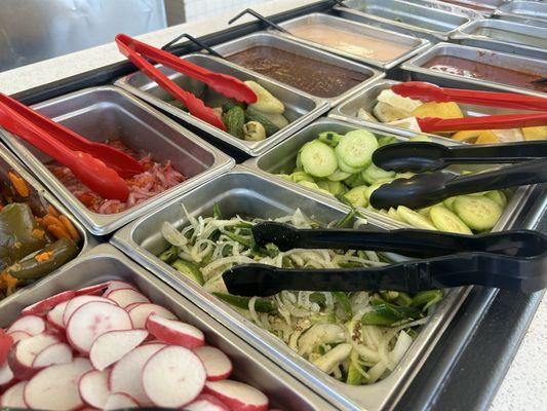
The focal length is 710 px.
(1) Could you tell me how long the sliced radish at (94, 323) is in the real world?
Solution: 3.5 cm.
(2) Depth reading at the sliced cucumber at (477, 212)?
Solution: 46.3 cm.
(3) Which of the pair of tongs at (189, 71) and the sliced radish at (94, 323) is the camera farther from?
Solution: The pair of tongs.
